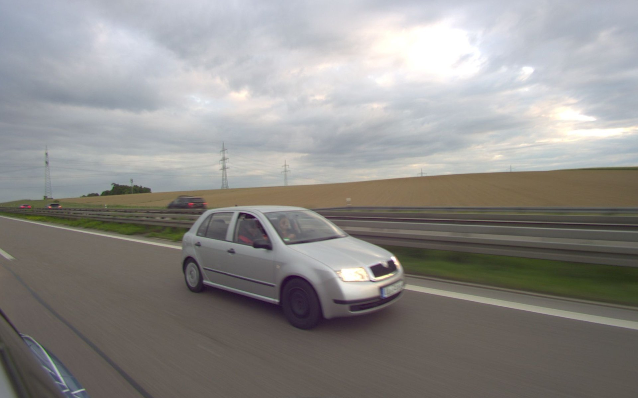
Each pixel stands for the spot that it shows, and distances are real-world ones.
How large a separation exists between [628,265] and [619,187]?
232ft

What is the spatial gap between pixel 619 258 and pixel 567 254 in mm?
647

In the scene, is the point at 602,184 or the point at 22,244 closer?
the point at 22,244

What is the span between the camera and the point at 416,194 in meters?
71.7

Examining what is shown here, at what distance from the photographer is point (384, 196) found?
74360 millimetres

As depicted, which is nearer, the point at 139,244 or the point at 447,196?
the point at 139,244

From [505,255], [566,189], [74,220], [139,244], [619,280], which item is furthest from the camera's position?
[566,189]

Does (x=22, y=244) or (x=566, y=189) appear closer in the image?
(x=22, y=244)

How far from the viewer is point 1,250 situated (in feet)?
36.9

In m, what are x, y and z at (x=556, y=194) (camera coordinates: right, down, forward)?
(39.47, -0.50, 53.92)

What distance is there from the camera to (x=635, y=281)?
17.2ft

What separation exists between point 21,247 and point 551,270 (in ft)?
52.0

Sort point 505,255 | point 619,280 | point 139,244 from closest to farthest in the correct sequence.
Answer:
point 619,280 → point 505,255 → point 139,244

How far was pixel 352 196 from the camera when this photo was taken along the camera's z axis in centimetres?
7989

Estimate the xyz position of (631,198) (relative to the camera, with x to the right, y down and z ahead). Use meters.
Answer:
(42.28, 0.04, 44.14)

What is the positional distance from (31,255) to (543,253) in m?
13.0

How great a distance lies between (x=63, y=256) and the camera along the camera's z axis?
9.68 m

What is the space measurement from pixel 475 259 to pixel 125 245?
11224 millimetres

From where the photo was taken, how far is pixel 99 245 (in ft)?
39.1

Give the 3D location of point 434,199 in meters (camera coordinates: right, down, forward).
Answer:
(22.14, 0.20, 61.15)

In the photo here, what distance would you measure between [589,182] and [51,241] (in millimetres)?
89313

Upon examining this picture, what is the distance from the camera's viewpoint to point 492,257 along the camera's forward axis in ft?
21.9

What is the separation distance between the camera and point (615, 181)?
2657 inches
